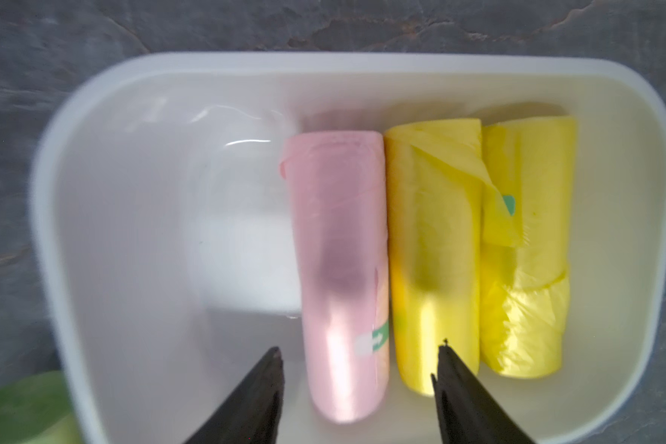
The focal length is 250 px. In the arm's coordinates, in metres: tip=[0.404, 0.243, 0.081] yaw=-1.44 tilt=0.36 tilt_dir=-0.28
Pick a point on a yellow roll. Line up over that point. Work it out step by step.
Yellow roll: at (432, 253)
Going straight down, the gripper lands at: (351, 335)
Offset right in the picture: about 0.039 m
Offset up in the picture: about 0.034 m
Picture right, in the arm's axes = (cos(yaw), sin(yaw)) = (cos(-1.44), sin(-1.44)) = (0.130, -0.991)
Picture up, in the arm's axes = (-sin(yaw), cos(yaw)) = (0.991, 0.130)
Move = offset right * picture right + offset up * picture up = 0.039 * (0.130, -0.991) + 0.034 * (0.991, 0.130) = (0.039, -0.034) m
Target = tip + move = (0.404, 0.243) + (0.039, -0.034) = (0.443, 0.209) m
Length of the move = sqrt(0.039^2 + (-0.034)^2) = 0.052 m
Lined up already (within 0.02 m)? 0.052 >= 0.02, so no
